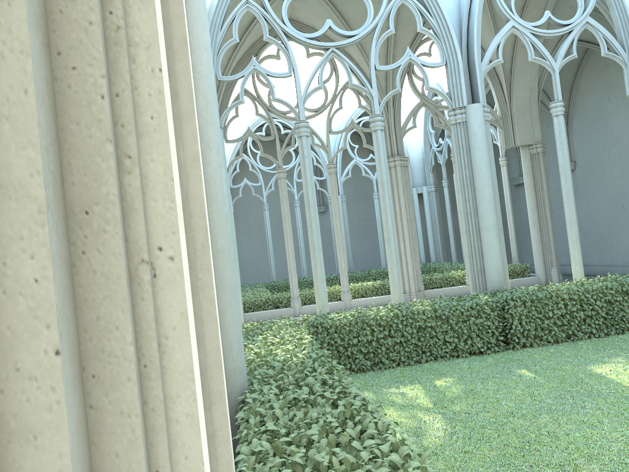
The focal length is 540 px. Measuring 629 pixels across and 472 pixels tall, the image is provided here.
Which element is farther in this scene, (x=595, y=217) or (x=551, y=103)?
(x=595, y=217)

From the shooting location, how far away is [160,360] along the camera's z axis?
16.7 inches

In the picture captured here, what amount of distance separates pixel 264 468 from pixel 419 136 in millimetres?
22180

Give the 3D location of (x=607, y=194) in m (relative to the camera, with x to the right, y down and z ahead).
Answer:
(9.68, -1.37, 18.02)

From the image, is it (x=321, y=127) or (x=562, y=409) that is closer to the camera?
(x=562, y=409)

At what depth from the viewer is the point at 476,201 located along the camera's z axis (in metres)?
9.23

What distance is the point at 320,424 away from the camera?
3.08 m

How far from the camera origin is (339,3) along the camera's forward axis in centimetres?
1240

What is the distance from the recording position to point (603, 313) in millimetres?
8429

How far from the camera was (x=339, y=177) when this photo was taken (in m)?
22.4

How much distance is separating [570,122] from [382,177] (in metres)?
13.4

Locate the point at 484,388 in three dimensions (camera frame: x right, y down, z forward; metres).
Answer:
(1.99, 1.78, 6.37)

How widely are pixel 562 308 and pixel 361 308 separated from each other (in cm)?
308

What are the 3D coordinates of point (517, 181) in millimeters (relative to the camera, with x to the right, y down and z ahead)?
(8633, -2312, 23164)

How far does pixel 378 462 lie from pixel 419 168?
21313 millimetres

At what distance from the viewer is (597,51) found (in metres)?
17.7

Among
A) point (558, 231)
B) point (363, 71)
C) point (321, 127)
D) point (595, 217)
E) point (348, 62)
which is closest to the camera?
point (348, 62)

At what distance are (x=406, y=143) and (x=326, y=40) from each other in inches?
401

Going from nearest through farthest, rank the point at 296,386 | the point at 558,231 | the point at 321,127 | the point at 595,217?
the point at 296,386
the point at 595,217
the point at 558,231
the point at 321,127

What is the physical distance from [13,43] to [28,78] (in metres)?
0.03

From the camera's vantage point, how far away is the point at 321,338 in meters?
7.81

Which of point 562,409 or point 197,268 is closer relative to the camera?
point 197,268

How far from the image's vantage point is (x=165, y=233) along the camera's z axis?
1.43 ft
